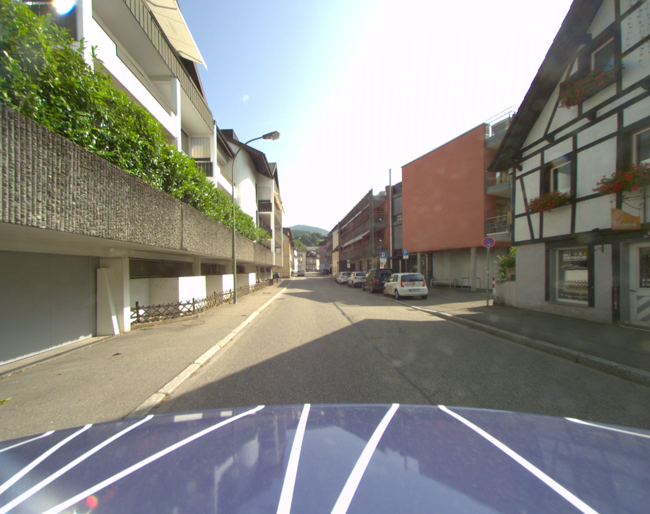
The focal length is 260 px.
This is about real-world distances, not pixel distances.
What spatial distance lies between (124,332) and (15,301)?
241 cm

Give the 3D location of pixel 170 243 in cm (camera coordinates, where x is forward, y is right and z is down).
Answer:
(636, -390, -34)

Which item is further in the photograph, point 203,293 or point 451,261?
point 451,261

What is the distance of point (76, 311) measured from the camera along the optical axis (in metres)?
5.78

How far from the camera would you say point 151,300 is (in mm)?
7976

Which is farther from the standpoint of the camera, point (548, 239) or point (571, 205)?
point (548, 239)

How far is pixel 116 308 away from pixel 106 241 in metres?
3.32

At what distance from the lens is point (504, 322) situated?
8408mm

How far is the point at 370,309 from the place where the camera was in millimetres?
11335

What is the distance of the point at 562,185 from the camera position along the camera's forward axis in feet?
33.3

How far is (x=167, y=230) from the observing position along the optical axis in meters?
6.24

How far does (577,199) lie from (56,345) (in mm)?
13652

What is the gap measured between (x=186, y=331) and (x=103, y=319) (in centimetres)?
202

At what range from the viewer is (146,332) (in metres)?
6.99

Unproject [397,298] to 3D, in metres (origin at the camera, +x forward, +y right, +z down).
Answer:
(14.50, 3.88, 2.29)

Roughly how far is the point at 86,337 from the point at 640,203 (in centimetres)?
1342

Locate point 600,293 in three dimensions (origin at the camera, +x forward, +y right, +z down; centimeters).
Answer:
(724, 709, 97)

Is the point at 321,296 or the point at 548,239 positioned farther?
the point at 321,296

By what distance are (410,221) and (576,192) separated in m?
14.9

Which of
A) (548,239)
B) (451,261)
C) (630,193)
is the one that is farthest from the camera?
(451,261)

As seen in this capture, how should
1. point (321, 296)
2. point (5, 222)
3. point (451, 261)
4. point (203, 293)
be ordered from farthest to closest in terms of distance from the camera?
point (451, 261)
point (321, 296)
point (203, 293)
point (5, 222)

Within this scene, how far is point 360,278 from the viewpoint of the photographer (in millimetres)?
24879

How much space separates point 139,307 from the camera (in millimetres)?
7546
